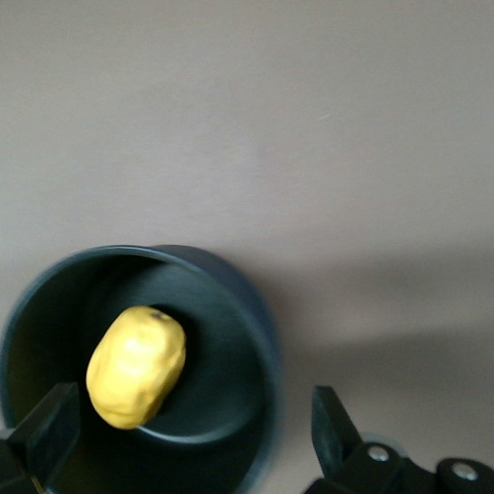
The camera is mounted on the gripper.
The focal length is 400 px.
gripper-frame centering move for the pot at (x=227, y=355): 14 millimeters right, then 33 millimeters down
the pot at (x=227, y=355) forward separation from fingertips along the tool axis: 123 millimeters
